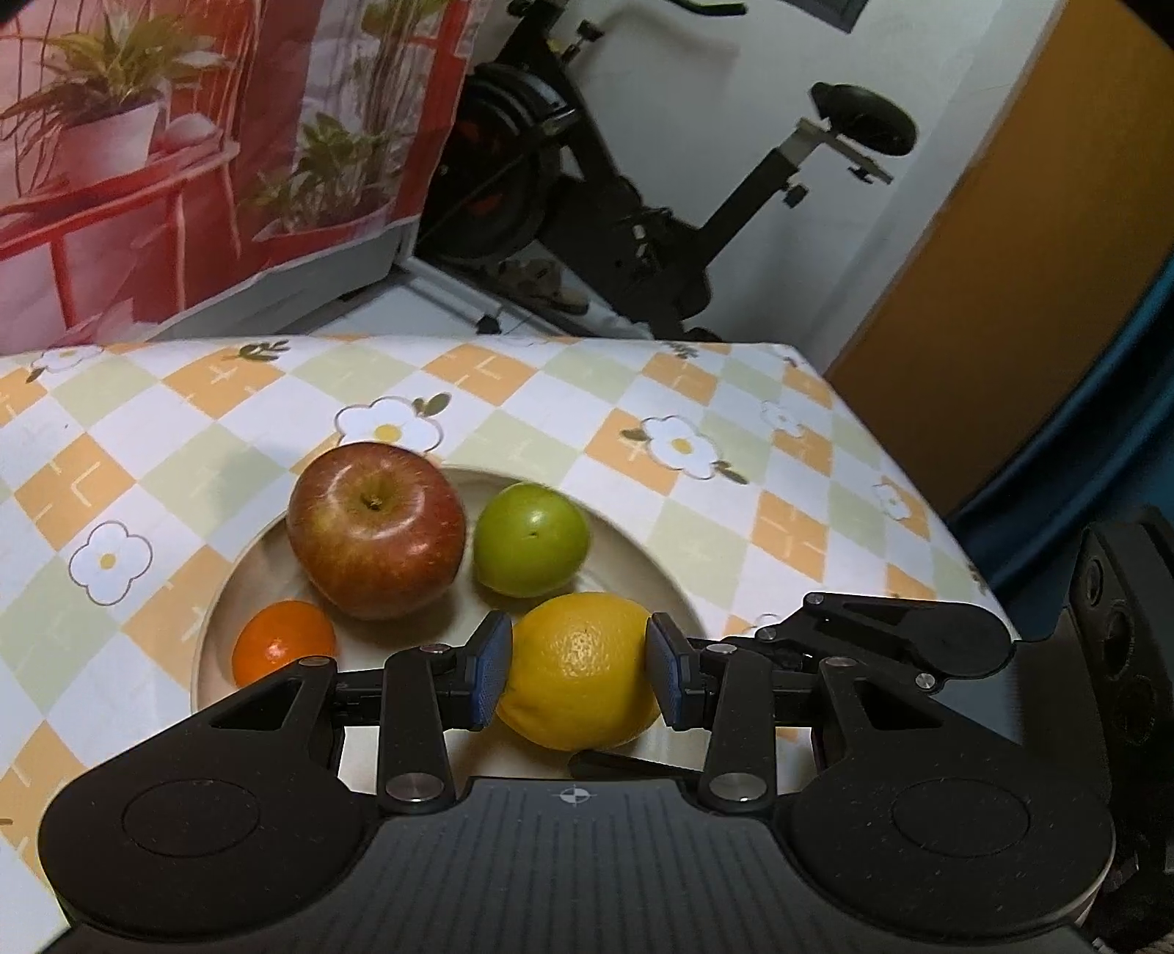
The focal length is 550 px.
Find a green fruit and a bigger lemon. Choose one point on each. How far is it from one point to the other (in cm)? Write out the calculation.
Green fruit: at (532, 538), depth ~ 20.8 cm
Bigger lemon: at (577, 687), depth ~ 14.9 cm
Offset in the image plane ~ 4.2 cm
Depth offset = 20.8 - 14.9 = 5.9 cm
Distance = sqrt(offset in the image plane**2 + depth offset**2) = sqrt(4.2**2 + 5.9**2) = 7.2 cm
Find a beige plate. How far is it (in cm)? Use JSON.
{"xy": [266, 574], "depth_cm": 18.2}
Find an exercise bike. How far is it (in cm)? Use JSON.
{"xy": [499, 194], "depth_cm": 107.6}
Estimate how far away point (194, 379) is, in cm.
25.0
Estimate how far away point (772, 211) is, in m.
1.13
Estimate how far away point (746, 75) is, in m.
0.93
